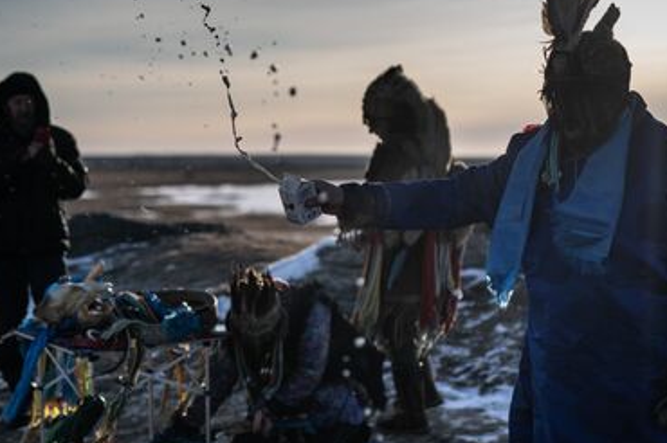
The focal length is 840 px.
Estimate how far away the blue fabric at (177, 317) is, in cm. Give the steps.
Edges: (145, 292), (199, 335)
True size ≈ 35.5 cm
Size in pixels = sqrt((199 - 145)^2 + (335 - 292)^2) = 69 px
Distance = focal length * true size / size in pixels = 840 * 35.5 / 69 = 432.2 cm
